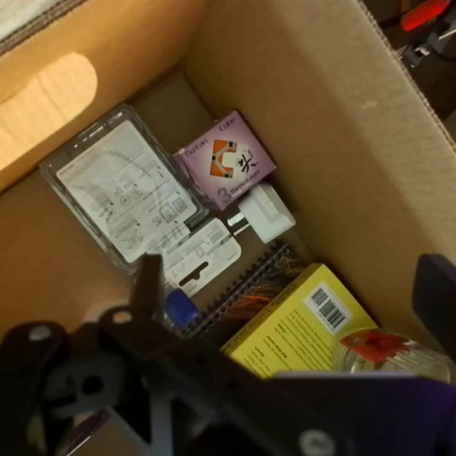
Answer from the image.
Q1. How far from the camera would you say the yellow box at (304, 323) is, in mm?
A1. 430 millimetres

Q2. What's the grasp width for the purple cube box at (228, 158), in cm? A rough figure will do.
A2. 7 centimetres

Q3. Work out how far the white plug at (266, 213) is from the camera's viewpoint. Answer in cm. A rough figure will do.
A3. 40 centimetres

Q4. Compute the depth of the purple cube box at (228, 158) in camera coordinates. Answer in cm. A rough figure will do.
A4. 39 centimetres

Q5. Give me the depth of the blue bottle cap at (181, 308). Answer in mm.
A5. 395 millimetres

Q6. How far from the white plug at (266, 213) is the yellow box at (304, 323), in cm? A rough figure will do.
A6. 11 centimetres

